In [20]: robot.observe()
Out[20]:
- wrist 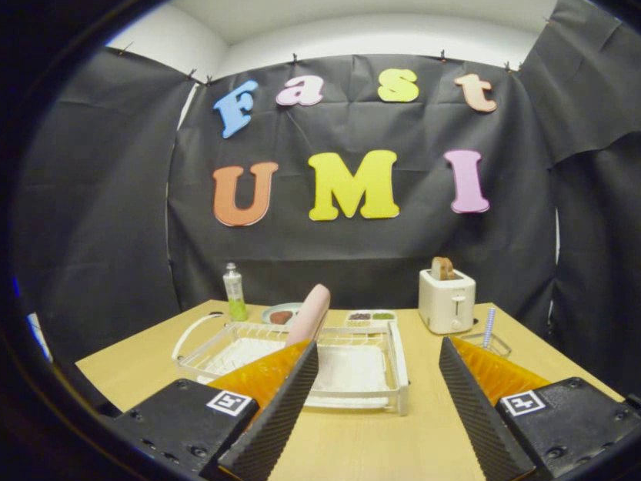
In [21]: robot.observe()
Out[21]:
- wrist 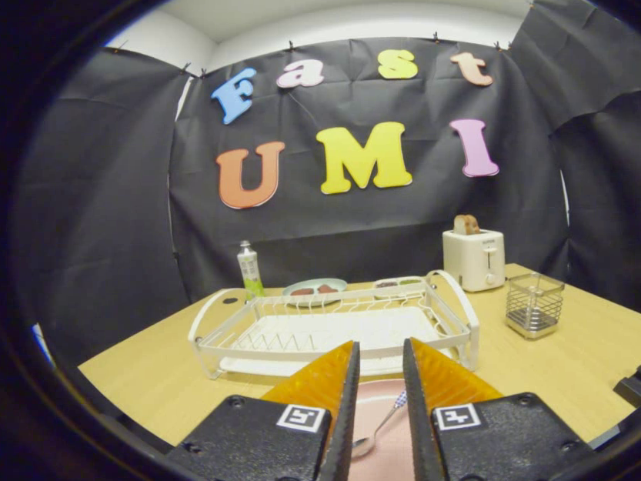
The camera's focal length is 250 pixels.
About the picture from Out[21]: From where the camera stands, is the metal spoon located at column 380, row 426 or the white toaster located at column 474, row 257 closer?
The metal spoon.

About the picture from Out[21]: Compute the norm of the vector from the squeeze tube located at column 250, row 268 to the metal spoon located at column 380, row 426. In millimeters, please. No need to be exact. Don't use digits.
Six hundred four millimetres.

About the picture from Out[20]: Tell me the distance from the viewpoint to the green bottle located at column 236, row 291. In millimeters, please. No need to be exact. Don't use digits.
Seven hundred sixty-one millimetres.

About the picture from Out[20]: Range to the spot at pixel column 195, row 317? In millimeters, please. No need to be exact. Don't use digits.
Seven hundred eighty-six millimetres.

